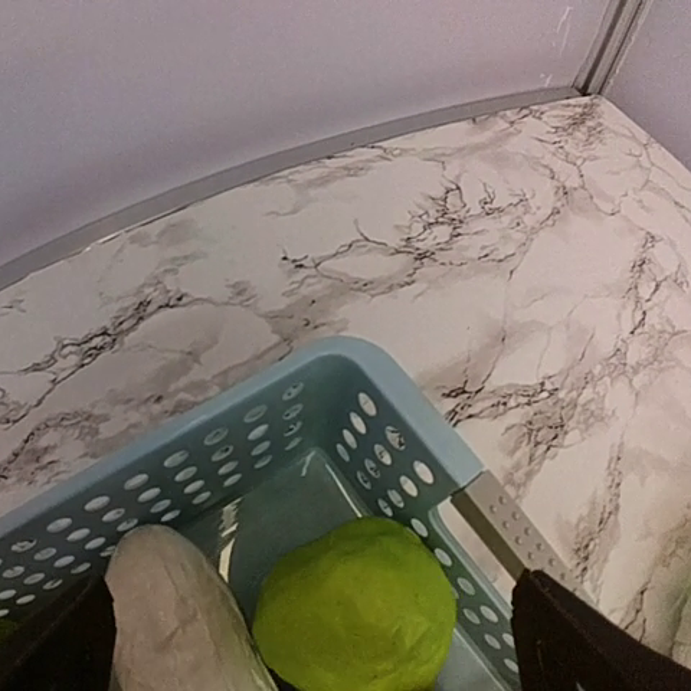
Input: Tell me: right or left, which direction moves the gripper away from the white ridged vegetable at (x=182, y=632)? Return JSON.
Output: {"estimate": "right"}
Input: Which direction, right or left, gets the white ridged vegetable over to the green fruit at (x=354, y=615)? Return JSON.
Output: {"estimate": "right"}
